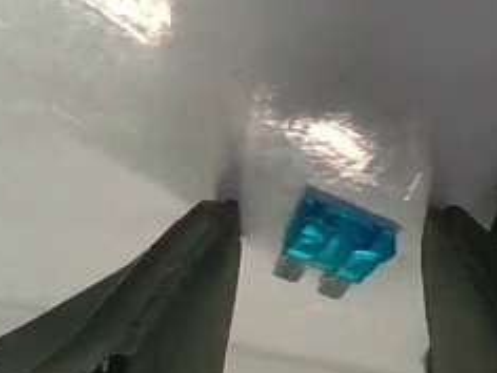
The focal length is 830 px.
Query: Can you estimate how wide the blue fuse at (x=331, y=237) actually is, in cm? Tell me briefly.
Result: To fit around the blue fuse at (x=331, y=237), the fingers should spread 1.8 cm.
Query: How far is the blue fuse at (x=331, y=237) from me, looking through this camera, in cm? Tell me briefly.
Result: In this image, the depth of the blue fuse at (x=331, y=237) is roughly 14.9 cm.
